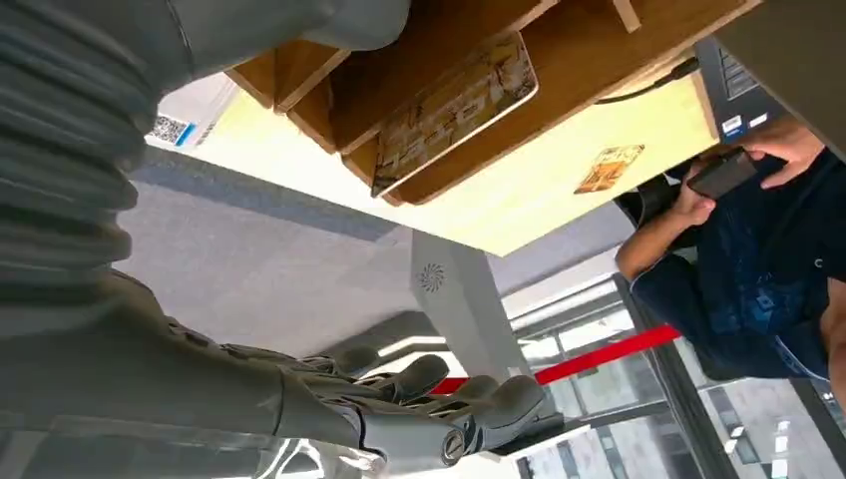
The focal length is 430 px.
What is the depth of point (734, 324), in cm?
66.1
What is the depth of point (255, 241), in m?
1.854
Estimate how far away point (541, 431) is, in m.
1.047
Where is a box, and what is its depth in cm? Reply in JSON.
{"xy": [454, 111], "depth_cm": 12.6}
